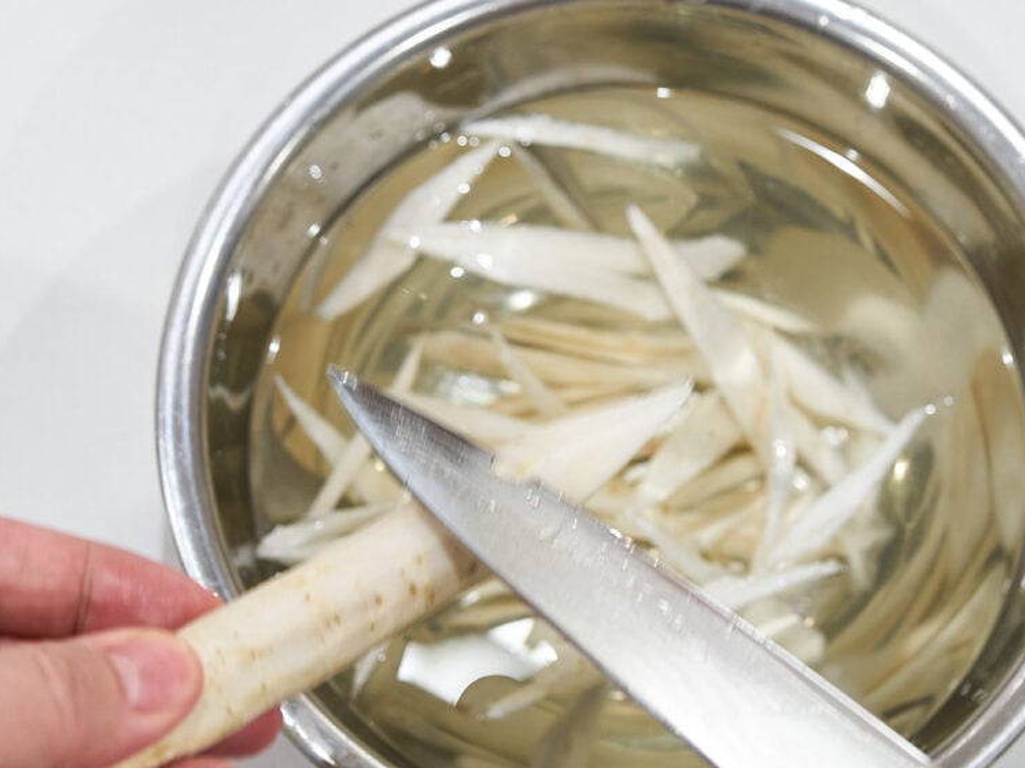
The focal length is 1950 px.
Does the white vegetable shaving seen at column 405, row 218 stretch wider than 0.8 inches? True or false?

false

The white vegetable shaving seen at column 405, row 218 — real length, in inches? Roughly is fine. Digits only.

2

